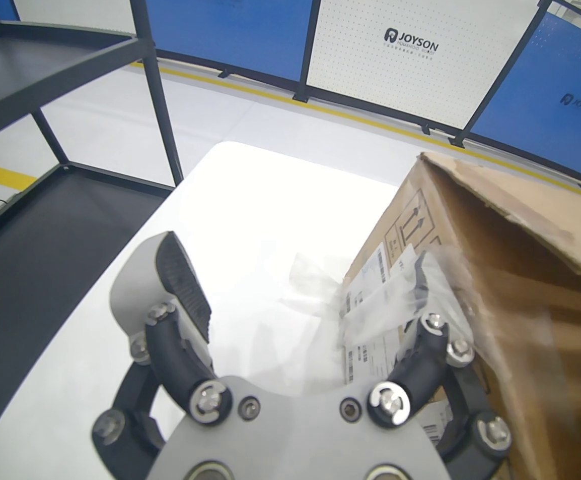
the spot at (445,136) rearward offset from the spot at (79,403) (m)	1.94
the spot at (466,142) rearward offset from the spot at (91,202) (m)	1.49
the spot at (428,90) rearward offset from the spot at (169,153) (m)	1.32
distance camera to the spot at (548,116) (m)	1.69
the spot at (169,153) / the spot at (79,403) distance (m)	0.50
